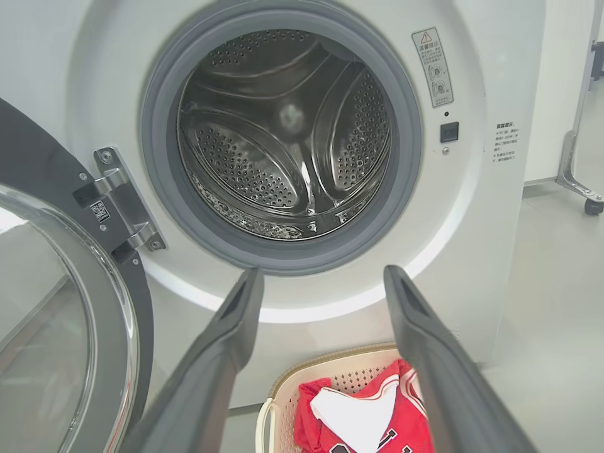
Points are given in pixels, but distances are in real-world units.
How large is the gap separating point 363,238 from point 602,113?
209.9cm

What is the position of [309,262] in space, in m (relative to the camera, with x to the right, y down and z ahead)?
(0.011, 0.051, 0.435)

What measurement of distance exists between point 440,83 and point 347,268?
0.859 feet

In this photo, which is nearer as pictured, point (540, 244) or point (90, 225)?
point (90, 225)

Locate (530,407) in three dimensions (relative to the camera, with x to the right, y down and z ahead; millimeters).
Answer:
(379, 302, 484)

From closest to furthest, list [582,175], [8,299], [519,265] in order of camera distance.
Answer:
[8,299]
[519,265]
[582,175]

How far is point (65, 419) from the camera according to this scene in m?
0.254

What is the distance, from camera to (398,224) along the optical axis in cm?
40.7

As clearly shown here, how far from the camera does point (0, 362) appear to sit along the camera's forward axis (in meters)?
0.211

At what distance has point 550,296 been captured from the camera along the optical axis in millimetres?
664

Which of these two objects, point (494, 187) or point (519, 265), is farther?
point (519, 265)

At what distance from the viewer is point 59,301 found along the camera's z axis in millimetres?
252

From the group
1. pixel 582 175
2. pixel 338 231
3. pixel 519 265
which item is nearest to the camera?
pixel 338 231

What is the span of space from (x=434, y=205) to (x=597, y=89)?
8.880 ft

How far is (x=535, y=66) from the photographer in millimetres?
291

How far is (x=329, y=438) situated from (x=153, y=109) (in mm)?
475

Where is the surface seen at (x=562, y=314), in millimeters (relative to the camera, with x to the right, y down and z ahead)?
(558, 189, 618)

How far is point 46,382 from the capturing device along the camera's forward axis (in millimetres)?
244

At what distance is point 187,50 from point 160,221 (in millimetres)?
206

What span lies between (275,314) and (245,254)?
0.110 metres

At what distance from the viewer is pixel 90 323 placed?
0.281 meters

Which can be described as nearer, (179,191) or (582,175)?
(179,191)

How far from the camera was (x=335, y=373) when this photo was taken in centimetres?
50.1
